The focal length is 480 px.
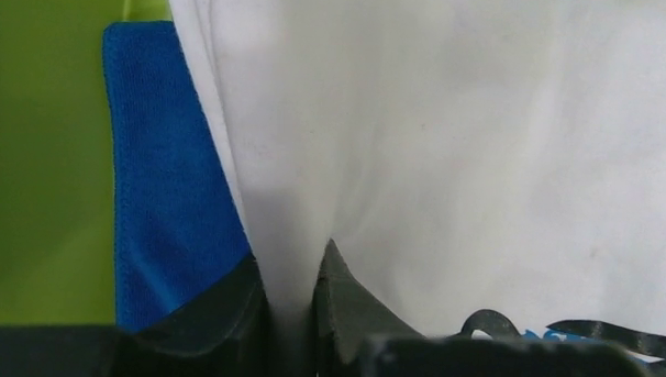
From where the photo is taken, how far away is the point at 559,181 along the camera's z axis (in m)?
0.163

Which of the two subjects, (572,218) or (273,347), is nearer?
(273,347)

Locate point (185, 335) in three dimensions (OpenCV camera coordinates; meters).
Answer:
(-0.022, 0.022, 0.071)

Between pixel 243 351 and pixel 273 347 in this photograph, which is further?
pixel 273 347

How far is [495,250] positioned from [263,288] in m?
0.101

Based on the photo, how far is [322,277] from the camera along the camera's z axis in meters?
0.106

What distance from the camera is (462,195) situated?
17.0 centimetres

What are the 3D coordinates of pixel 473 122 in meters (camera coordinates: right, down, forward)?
(0.048, -0.023, 0.167)

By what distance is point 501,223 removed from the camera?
169mm

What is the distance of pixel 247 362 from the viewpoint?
0.250ft

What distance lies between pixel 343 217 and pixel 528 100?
74 mm

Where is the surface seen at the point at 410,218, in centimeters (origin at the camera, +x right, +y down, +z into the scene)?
(2.8, 1.1, 17.2)

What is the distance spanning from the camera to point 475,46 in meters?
0.162

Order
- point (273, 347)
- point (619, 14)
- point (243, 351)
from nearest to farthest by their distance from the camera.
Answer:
point (243, 351) → point (273, 347) → point (619, 14)

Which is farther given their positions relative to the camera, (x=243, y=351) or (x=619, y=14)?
(x=619, y=14)

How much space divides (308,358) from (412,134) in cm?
9.0

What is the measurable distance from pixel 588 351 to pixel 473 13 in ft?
0.479

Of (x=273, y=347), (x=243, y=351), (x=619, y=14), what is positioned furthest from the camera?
(x=619, y=14)

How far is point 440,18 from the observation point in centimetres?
15.9

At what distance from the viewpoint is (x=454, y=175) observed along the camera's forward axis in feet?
0.556

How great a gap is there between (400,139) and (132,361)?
0.137 meters

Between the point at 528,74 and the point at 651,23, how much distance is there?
3.8 cm

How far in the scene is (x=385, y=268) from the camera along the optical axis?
174 millimetres
